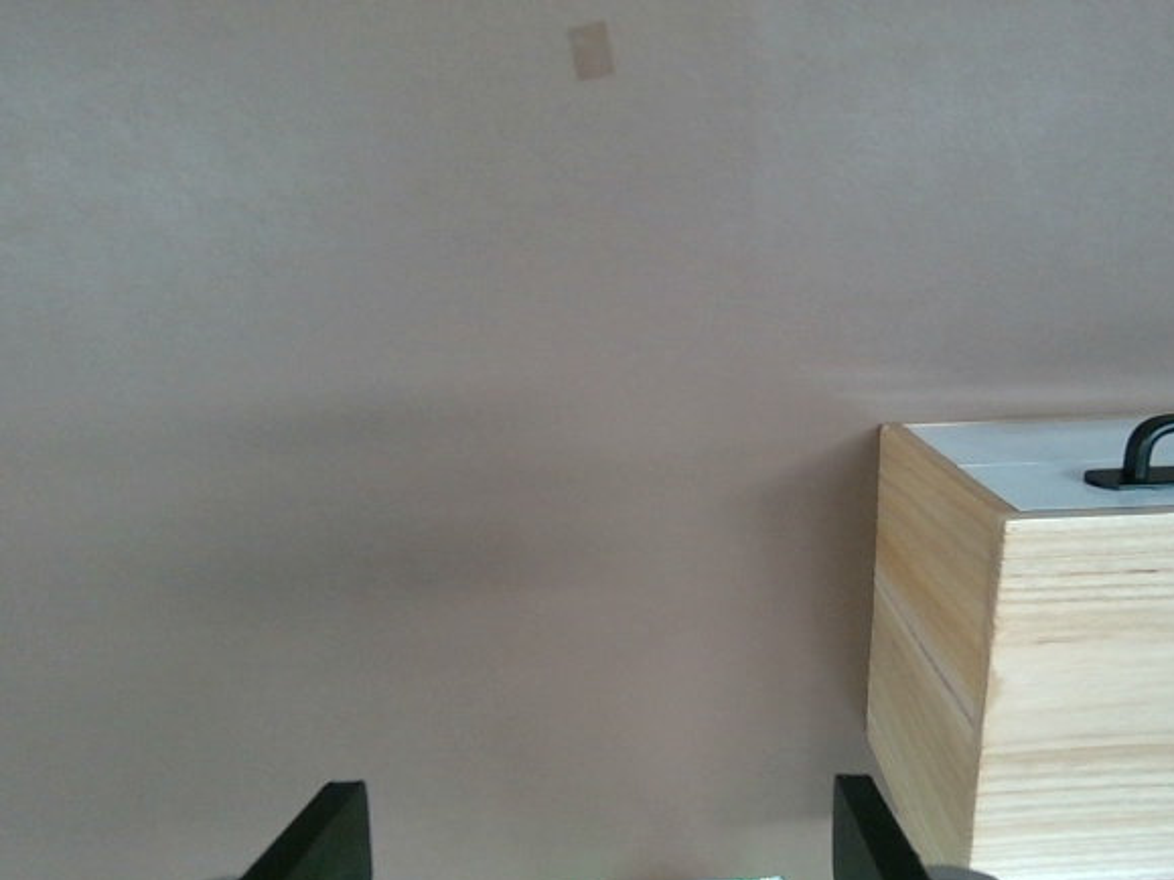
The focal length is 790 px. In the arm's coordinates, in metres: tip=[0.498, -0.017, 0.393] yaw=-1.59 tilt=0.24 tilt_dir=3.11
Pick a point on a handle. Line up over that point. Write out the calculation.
Handle: at (1138, 471)
Where the gripper would land: (641, 399)
Offset right in the image ≈ 0.262 m
Offset up in the image ≈ -0.011 m
Image right, in the arm's axes = (cos(yaw), sin(yaw)) = (cos(-1.59), sin(-1.59)) = (-0.019, -1.000)
Image up, in the arm's axes = (-sin(yaw), cos(yaw)) = (1.000, -0.019)
Move = offset right × image right + offset up × image up = 0.262 × (-0.019, -1.000) + (-0.011) × (1.000, -0.019) = (-0.016, -0.262) m
Goal = tip + move = (0.498, -0.017) + (-0.016, -0.262) = (0.482, -0.279) m
Length of the move = √((-0.016)² + (-0.262)²) = 0.262 m
Lined up already (within 0.02 m)? 0.262 ≥ 0.02, so no
